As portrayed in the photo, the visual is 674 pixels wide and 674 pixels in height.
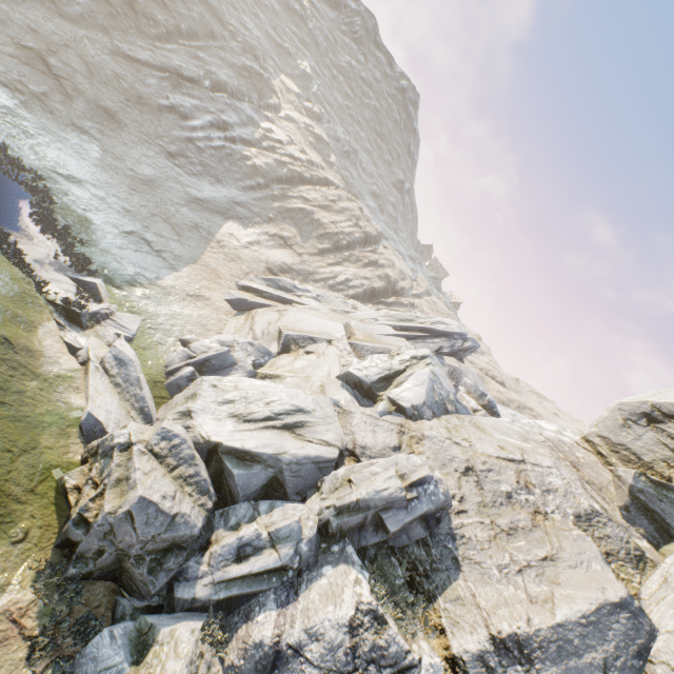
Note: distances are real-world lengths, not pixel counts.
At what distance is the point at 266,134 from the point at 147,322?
30815mm

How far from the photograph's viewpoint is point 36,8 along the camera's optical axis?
71.7ft

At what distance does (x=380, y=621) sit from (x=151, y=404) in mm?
10067

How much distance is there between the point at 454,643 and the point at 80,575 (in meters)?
8.81

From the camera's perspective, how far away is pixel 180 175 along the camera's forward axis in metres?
26.2

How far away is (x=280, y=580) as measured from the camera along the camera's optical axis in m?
8.88

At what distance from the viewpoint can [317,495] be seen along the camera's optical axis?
10.8 meters

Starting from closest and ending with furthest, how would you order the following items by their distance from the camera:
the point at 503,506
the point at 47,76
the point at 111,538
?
the point at 111,538 < the point at 503,506 < the point at 47,76

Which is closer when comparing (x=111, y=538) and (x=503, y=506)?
(x=111, y=538)

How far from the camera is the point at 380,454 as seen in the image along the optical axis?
42.2 ft

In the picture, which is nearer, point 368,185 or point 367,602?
point 367,602

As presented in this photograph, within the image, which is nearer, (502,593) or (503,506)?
(502,593)

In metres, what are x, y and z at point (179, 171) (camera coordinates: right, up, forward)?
(-12.30, 12.96, 26.33)

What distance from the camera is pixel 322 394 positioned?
1591 centimetres

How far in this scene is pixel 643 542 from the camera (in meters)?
11.2

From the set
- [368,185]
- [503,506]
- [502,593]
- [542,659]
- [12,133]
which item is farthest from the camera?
[368,185]

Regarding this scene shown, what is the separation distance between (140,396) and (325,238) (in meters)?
27.6

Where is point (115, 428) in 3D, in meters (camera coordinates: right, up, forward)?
(-6.89, -2.83, 10.48)

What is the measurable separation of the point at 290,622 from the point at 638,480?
1278 cm

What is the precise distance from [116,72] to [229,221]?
1304 cm

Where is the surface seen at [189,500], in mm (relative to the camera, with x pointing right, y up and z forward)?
(-3880, -4294, 8836)

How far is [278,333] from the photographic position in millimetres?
20094

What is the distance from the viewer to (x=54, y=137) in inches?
741
